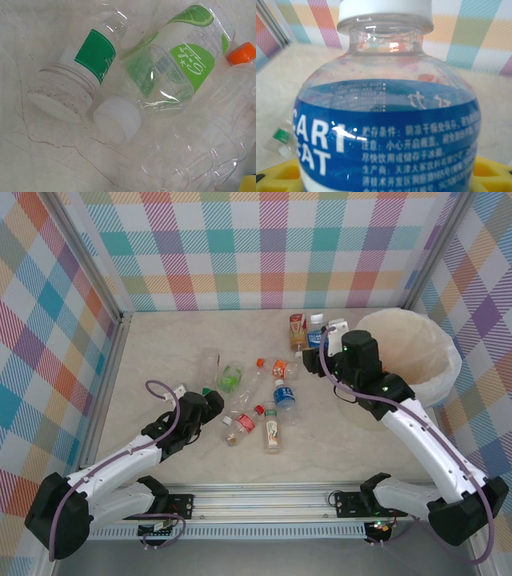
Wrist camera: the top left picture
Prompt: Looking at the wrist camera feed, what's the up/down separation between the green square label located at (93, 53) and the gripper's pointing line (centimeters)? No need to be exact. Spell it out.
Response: three centimetres up

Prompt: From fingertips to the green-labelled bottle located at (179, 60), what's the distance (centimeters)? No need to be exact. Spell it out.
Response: twelve centimetres

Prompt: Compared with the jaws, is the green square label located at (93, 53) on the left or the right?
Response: left

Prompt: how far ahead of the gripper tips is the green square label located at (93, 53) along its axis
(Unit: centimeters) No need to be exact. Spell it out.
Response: nine centimetres

